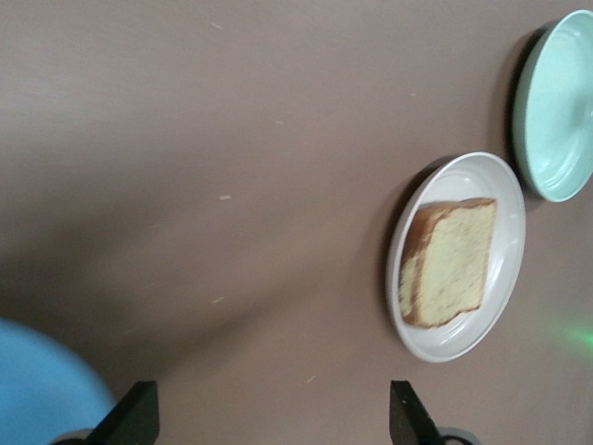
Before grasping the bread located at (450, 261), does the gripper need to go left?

no

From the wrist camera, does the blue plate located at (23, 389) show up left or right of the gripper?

left

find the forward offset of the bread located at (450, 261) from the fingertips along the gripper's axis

18.1 cm

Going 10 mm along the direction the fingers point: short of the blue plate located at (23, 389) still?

yes

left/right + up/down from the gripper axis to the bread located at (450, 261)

right by 14.1 cm / up by 2.9 cm

